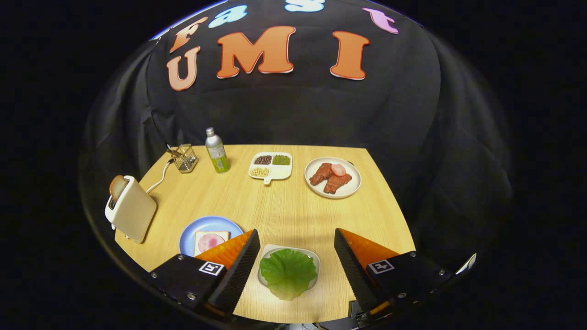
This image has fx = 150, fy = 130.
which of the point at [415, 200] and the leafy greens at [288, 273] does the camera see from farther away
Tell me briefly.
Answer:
Looks like the point at [415, 200].
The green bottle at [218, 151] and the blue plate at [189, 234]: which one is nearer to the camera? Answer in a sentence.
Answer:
The blue plate is in front.
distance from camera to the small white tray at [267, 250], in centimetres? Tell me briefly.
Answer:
Maybe 31 centimeters.
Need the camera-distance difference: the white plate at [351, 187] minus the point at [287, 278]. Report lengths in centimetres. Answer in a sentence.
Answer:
It's 24 centimeters farther away.
